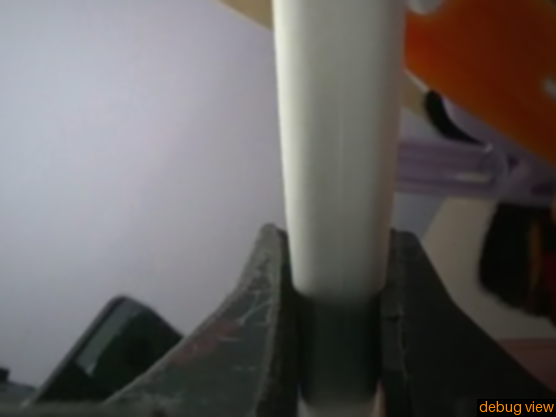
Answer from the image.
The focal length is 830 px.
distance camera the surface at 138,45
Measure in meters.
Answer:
0.790 metres
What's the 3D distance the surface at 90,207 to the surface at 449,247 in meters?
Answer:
0.360 metres
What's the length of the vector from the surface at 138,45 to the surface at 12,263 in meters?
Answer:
0.241 metres
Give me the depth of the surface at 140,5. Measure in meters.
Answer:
0.777 metres
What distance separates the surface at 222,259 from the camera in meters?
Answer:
0.894 metres
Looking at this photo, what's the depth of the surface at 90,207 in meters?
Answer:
0.834 metres
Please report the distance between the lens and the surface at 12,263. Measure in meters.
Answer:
0.831 metres
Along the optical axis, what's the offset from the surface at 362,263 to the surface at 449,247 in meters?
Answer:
0.745 metres
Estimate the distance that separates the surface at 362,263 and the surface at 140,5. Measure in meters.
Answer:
0.716 metres
